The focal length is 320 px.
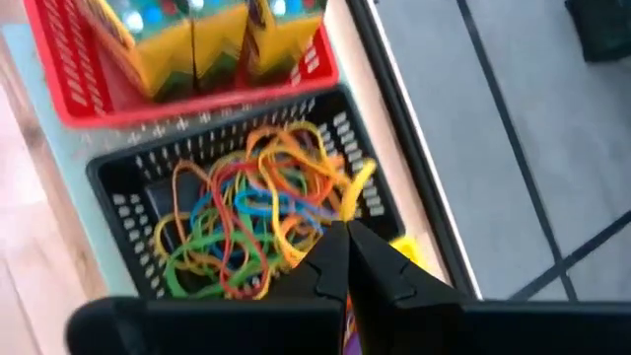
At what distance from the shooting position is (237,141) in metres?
0.212

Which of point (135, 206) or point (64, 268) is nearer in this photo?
point (135, 206)

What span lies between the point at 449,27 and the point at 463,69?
251 mm

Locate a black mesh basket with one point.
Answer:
(117, 177)

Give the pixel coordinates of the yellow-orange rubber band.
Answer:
(347,202)

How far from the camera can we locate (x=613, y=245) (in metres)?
2.056

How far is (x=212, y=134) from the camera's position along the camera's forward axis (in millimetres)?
185

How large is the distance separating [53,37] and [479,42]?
83.63 inches

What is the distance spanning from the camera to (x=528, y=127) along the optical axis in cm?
189.6

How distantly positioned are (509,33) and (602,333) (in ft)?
7.918

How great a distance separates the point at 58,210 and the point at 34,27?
8.44 inches

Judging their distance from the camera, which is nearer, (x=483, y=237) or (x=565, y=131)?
(x=483, y=237)

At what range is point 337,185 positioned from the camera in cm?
22.8

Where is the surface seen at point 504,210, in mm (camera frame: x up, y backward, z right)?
(-170, -1735, 1023)

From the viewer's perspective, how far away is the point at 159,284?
0.175m

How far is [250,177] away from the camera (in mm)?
210

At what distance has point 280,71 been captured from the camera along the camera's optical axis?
210 mm

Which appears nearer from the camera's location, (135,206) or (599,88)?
(135,206)

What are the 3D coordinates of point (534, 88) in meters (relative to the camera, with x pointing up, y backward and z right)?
(0.565, -1.969, 1.354)
